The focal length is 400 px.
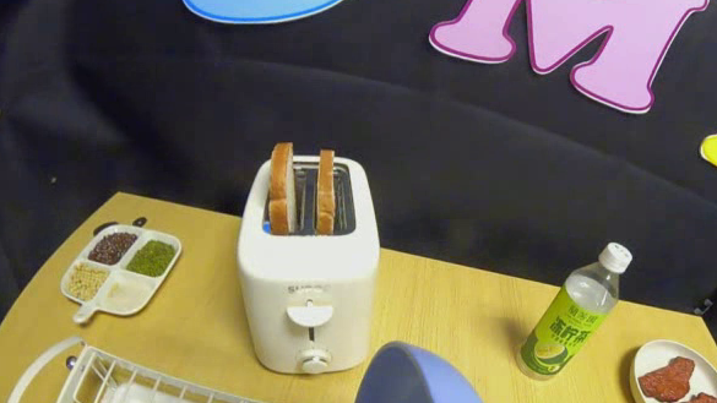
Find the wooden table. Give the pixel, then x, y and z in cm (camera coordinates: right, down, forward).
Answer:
(452, 317), at (11.8, 17.2, 48.6)

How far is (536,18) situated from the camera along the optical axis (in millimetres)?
444

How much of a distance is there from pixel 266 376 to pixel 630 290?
29.40 inches

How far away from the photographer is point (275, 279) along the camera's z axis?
12.14 inches

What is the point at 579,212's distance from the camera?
1.963 feet

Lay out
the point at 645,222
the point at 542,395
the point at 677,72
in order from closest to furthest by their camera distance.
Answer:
the point at 542,395, the point at 677,72, the point at 645,222

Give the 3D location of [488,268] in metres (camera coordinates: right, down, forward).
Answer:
(0.231, 0.137, 0.680)

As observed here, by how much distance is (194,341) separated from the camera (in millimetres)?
400

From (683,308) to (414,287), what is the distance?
739 millimetres

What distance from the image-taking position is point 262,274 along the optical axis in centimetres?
31.0

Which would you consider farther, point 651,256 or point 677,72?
point 651,256

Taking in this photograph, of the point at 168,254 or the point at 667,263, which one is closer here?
the point at 168,254

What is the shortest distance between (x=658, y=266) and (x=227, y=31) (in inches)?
36.27

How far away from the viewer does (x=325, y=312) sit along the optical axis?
315mm

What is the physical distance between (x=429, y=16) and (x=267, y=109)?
0.839 ft

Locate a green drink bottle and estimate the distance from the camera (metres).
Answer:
(572,317), 0.340 metres

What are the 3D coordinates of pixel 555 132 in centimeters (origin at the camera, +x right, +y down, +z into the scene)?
(27.5, -12.6, 53.0)

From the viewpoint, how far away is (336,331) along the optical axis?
1.138ft

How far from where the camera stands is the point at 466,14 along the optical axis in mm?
458

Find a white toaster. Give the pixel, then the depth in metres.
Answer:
[308,281], 0.310 metres
